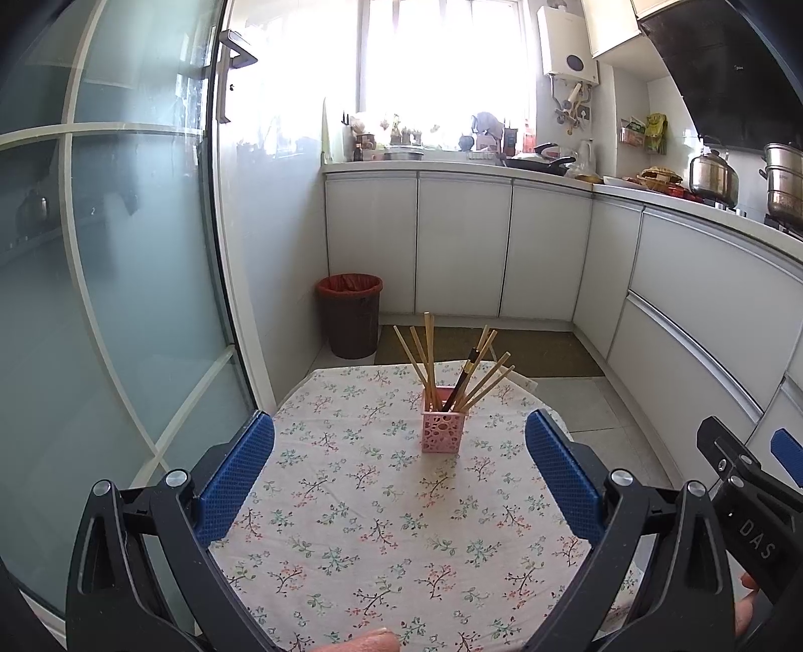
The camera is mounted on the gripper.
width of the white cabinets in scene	39.0 centimetres
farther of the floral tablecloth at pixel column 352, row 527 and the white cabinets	The white cabinets
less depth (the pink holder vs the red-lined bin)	The pink holder
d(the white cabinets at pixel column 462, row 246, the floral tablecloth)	115.8 centimetres
